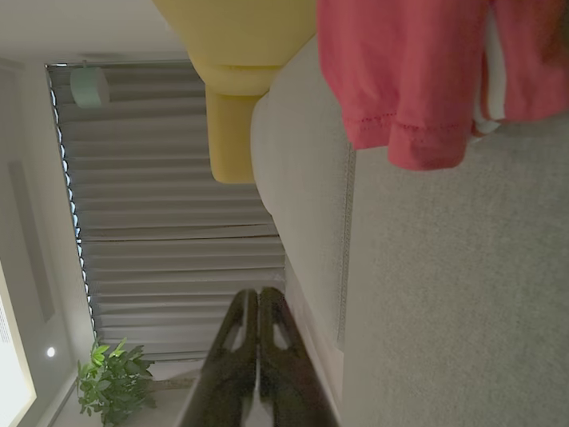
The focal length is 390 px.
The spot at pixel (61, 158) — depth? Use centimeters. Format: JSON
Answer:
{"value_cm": 346.3}
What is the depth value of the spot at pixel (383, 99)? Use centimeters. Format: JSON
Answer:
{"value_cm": 21.4}
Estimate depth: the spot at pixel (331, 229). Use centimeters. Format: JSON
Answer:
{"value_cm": 61.4}
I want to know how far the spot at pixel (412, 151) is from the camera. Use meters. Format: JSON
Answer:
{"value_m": 0.162}
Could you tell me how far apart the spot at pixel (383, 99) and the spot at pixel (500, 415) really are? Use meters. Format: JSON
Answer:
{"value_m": 0.158}
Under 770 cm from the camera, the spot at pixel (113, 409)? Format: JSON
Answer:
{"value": true}
